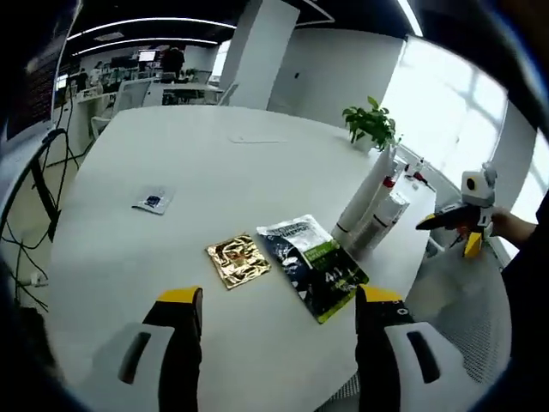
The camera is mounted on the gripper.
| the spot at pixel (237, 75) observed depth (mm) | 2220 |
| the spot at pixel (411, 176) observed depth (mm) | 1047 |
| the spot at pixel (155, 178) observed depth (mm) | 285 |
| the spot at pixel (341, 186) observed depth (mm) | 481 |
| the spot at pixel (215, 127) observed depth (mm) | 586 |
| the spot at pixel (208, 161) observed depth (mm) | 380 |
